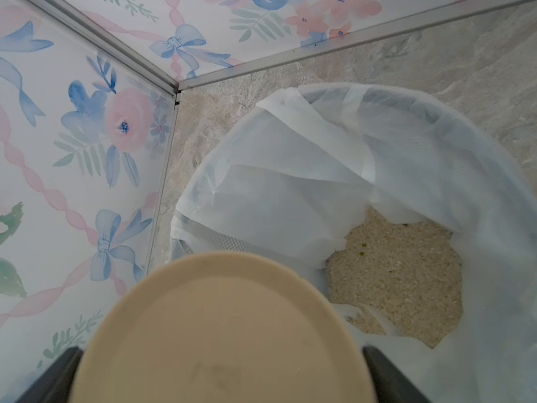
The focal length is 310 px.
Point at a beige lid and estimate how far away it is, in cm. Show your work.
Pixel: (222, 373)
Edges: (82, 358), (362, 358)
Apparent span = 362 - 82 = 280 px
Actual span: about 7.0 cm
Depth = focal length * actual span / apparent span = 310 * 7.0 / 280 = 7.8 cm
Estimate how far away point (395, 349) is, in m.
0.37
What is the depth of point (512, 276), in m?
0.15
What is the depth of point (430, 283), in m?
0.36
